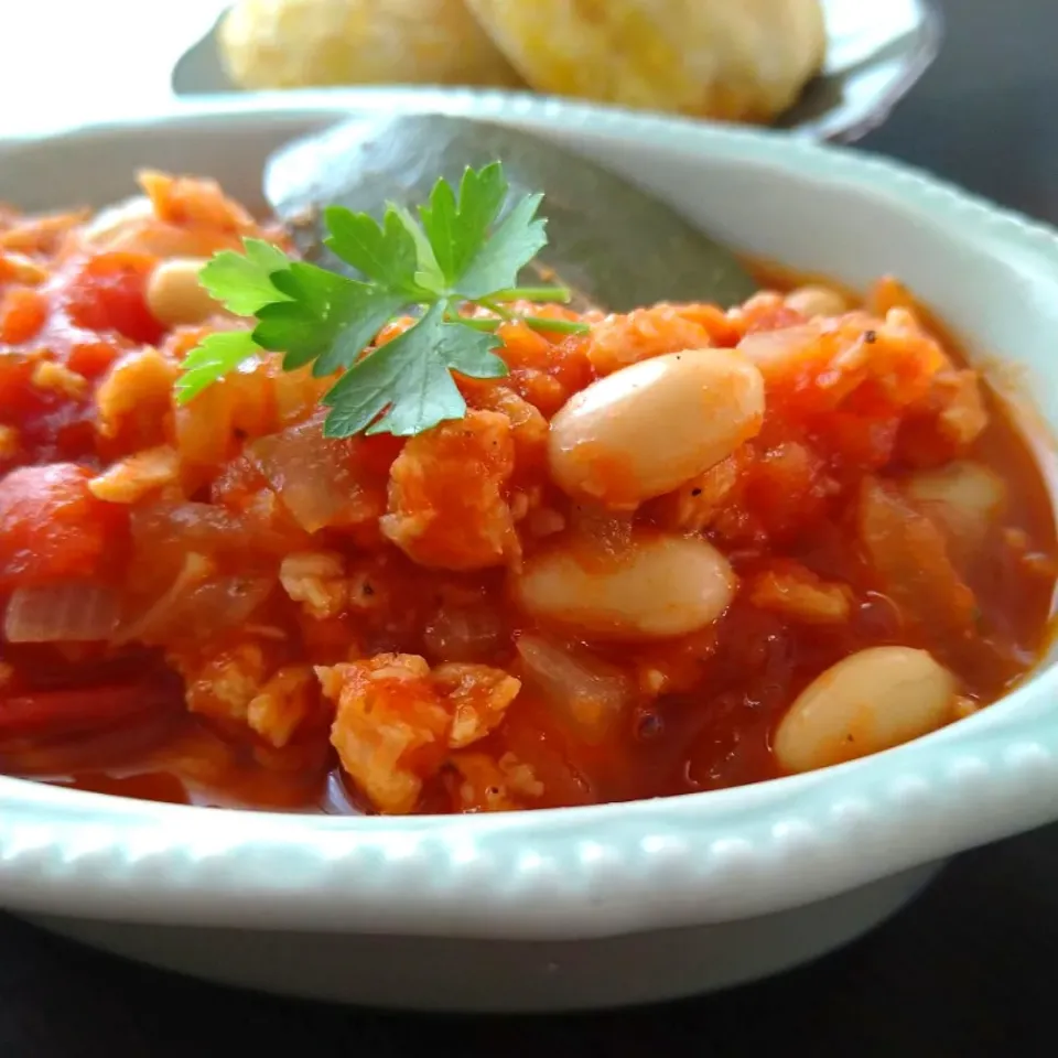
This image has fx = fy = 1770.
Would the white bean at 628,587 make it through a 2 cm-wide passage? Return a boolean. true
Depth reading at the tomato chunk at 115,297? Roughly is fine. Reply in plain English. The tomato chunk at 115,297 has a depth from the camera of 16 cm.
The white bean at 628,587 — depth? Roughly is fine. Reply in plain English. Along the camera's viewing axis, the white bean at 628,587 is 14 cm out.
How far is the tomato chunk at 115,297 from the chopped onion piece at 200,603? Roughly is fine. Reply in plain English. The chopped onion piece at 200,603 lies at a distance from the tomato chunk at 115,297 of about 4 cm.
